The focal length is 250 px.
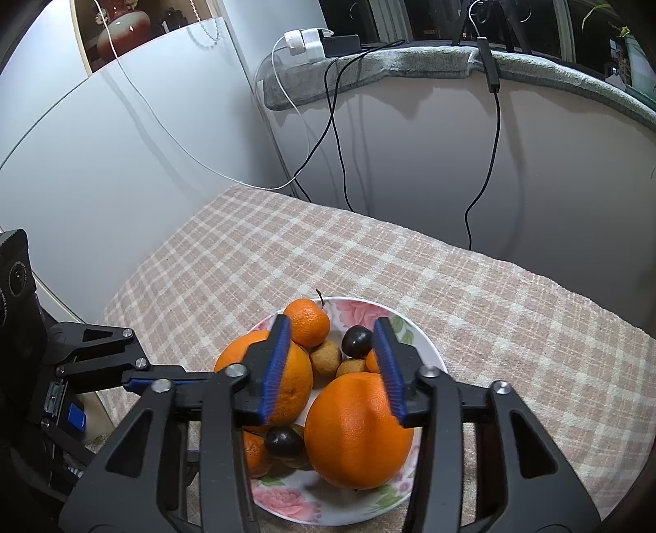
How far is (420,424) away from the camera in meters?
0.063

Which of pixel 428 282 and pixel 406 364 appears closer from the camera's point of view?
pixel 406 364

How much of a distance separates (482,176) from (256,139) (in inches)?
19.32

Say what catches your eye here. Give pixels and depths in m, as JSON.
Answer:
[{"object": "mandarin", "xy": [306, 322], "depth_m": 0.174}]

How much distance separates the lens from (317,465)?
10.5 centimetres

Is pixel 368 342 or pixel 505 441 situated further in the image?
pixel 368 342

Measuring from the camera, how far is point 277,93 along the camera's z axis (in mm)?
431

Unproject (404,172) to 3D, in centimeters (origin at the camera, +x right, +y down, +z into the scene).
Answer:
(12.8, -14.7, 40.5)

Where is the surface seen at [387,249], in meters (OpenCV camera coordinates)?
(0.064, -0.010, 0.276)

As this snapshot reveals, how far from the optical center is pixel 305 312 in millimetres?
178

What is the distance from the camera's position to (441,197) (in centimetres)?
38.5

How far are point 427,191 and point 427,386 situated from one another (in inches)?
15.26

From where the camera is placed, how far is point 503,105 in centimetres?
21.1

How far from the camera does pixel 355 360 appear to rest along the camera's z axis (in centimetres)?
17.4

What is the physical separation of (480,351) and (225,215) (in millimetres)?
442

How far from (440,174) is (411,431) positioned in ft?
1.185

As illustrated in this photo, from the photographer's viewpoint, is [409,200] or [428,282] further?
[409,200]

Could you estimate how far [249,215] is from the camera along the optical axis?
40.8cm
